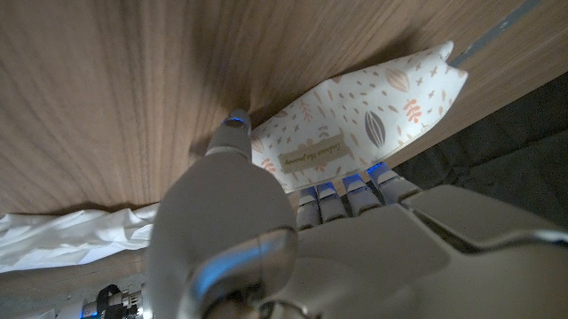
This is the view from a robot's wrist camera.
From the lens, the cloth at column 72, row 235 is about 18 centimetres away.
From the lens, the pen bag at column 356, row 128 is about 13 centimetres away.
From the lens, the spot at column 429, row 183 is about 48 centimetres away.
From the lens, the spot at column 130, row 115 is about 12 centimetres away.
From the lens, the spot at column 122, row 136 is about 13 centimetres away.
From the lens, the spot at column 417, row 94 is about 11 centimetres away.
